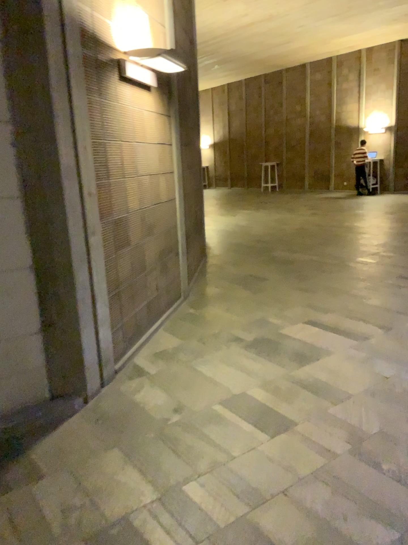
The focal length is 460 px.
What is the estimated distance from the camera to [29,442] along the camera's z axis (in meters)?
2.41

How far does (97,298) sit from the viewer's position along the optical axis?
9.65 ft

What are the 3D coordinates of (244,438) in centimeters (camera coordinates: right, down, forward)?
(21, 89, 236)

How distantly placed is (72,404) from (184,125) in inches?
126

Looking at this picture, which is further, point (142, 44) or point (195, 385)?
point (142, 44)

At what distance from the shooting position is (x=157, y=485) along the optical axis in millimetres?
2037

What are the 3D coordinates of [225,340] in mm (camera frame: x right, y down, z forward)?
(178, 596, 3666)

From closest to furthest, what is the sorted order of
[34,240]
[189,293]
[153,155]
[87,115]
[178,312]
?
[34,240] < [87,115] < [153,155] < [178,312] < [189,293]

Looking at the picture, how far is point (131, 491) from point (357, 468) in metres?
1.02

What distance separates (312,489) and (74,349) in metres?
1.50

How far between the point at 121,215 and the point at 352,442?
6.74ft

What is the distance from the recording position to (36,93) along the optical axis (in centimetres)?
238

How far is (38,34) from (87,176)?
0.78 metres

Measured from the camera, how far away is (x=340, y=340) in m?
3.53

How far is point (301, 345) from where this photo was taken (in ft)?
11.4

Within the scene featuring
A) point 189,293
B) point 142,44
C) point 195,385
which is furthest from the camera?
point 189,293

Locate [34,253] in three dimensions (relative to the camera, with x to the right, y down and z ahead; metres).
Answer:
(-0.96, -0.07, 2.57)

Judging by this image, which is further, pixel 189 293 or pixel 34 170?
pixel 189 293

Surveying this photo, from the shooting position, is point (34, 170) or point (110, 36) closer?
point (34, 170)

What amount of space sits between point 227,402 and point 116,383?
77cm

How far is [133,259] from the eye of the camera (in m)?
3.47

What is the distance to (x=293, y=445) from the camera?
7.46 feet

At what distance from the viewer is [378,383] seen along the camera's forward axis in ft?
9.32
